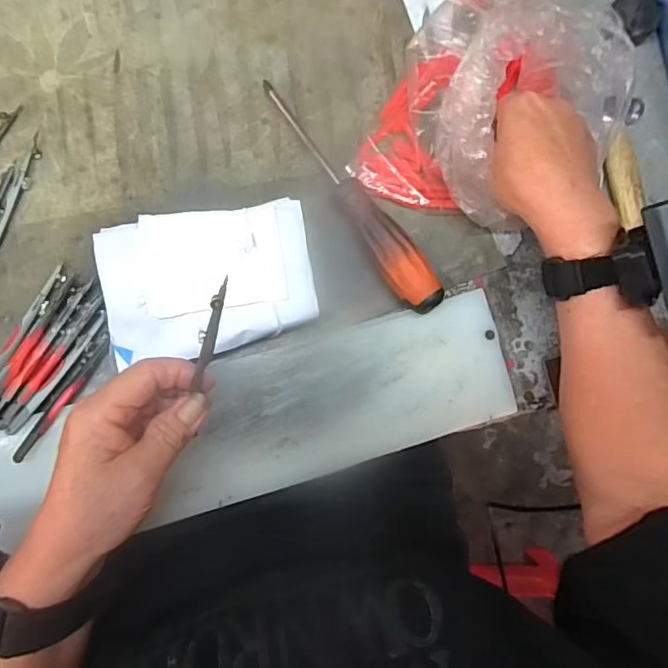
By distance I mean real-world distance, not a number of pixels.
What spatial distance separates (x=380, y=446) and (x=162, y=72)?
31.3 cm

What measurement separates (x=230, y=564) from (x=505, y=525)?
87.6 cm

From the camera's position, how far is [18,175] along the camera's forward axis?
35.6cm

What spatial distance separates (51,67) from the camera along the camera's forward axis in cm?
37.4

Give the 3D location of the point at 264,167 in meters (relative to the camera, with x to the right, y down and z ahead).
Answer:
(-0.052, -0.122, 0.389)

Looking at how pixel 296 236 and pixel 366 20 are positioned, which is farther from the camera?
pixel 366 20

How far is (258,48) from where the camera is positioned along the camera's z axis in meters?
0.396

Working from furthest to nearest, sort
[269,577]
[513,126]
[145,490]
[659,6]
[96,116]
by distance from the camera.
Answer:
[659,6] > [96,116] > [513,126] > [269,577] > [145,490]

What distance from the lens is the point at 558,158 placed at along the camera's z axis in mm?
329

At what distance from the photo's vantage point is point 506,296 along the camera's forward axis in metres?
0.401

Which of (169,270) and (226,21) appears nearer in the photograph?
(169,270)

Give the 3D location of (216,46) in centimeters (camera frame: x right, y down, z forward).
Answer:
(-8.8, -21.3, 39.2)

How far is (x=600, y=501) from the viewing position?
1.066 ft

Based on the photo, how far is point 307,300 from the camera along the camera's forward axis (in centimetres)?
34.0

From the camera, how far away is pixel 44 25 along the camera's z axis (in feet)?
1.232

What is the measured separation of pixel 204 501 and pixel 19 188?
0.249 metres

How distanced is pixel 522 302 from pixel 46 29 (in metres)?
0.401

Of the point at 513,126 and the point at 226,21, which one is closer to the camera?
the point at 513,126

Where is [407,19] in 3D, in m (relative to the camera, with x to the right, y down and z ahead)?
(0.056, -0.241, 0.411)

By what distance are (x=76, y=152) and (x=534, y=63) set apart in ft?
1.054

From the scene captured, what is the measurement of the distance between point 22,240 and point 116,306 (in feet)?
0.334

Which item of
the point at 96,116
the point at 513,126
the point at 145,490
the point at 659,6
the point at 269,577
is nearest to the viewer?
the point at 145,490

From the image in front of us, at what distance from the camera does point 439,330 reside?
0.379m
